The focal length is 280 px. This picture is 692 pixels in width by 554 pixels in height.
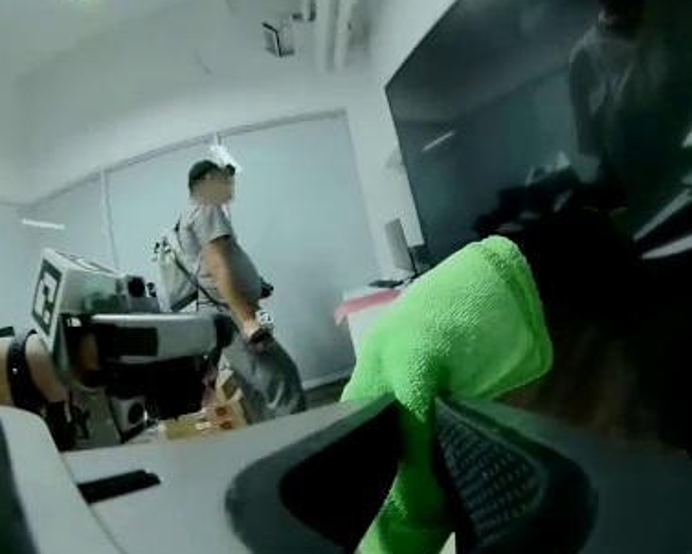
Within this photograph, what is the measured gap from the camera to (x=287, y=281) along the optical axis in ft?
7.86

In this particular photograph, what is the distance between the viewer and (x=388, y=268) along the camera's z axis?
237.3cm

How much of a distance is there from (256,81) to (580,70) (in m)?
2.92

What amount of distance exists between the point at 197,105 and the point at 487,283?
301.8 cm

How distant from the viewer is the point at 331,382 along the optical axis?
7.975 ft

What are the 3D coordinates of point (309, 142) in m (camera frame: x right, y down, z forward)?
(-0.360, -1.166, 2.328)

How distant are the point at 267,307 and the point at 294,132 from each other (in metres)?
1.51

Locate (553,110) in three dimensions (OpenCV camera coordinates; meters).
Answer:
(0.095, -0.081, 0.094)

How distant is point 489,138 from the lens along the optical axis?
0.459 feet

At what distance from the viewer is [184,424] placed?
1937 mm

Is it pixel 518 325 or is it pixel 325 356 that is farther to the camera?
pixel 325 356

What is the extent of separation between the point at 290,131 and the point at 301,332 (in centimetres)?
174.8

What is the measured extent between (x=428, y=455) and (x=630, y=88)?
0.17 metres

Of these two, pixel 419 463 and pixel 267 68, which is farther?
pixel 267 68

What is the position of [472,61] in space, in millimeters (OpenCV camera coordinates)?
(70, -133, 129)

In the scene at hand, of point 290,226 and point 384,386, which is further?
point 290,226

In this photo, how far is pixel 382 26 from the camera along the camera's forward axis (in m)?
1.64

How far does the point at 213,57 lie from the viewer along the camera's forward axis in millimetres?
2202

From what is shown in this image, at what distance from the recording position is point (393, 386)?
108 mm

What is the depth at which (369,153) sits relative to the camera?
2.34 metres

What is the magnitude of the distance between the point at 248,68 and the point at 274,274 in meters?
1.91
